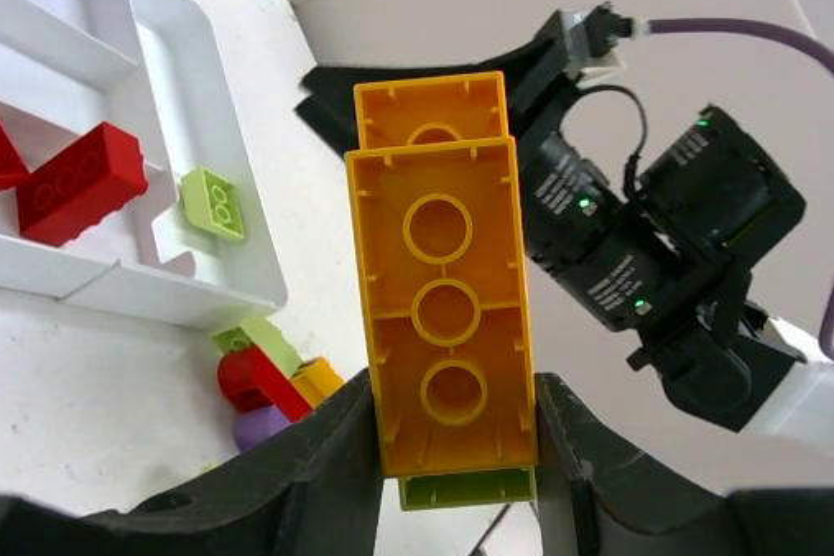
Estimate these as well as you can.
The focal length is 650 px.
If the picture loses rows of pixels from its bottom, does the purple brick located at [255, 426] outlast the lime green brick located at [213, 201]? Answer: no
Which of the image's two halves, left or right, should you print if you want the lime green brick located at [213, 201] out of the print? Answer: right
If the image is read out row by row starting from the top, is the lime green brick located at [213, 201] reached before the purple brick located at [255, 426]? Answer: yes
